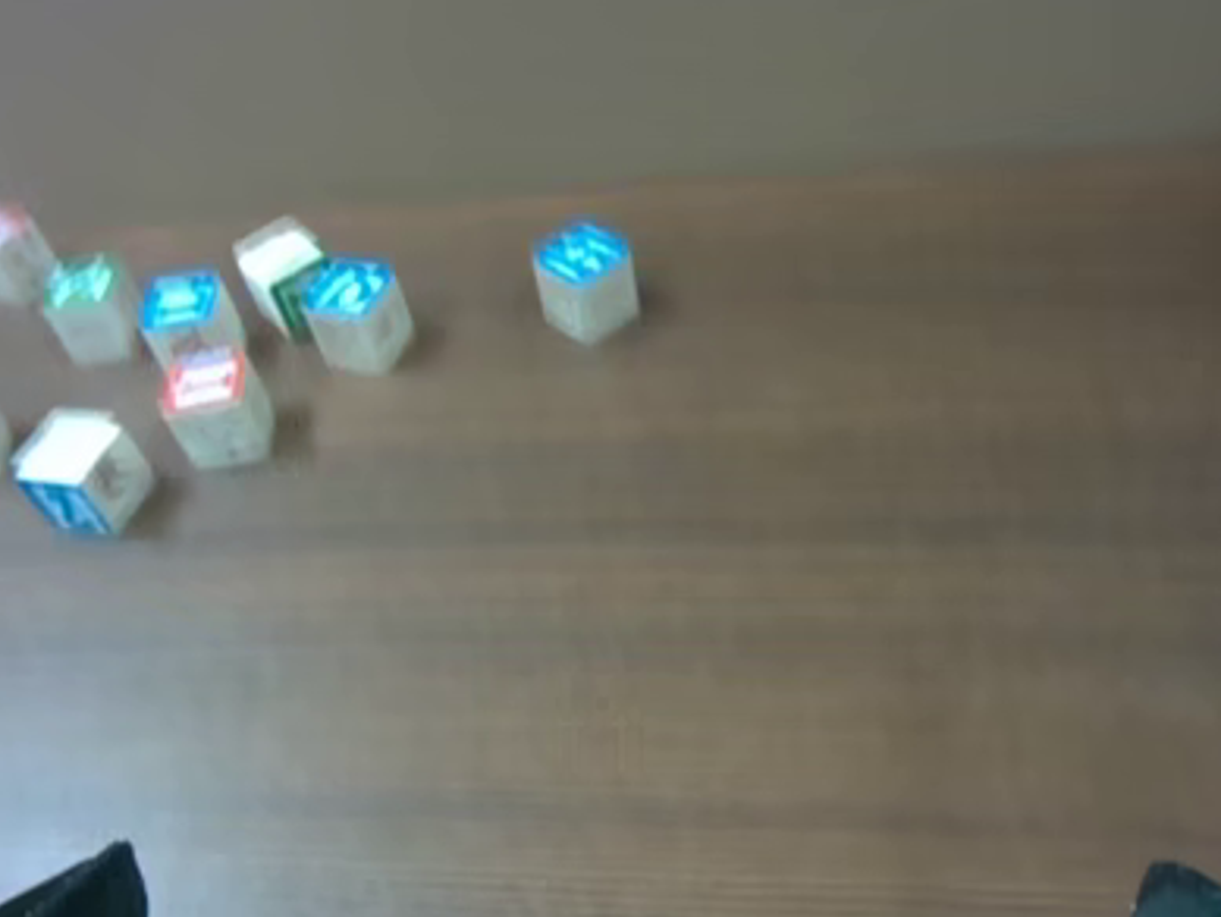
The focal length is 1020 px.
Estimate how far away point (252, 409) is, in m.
0.39
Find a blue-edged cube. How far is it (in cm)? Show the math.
Location: (588, 287)
Opposite edges: (572, 223), (601, 338)
Size in the image = √((601 − 572)² + (338 − 223)²) = 119 px
Actual size ≈ 4.9 cm
Distance = focal length × actual size / size in the image = 1020 × 4.9 / 119 = 42.0 cm
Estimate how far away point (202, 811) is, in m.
0.30
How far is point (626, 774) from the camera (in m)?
0.29
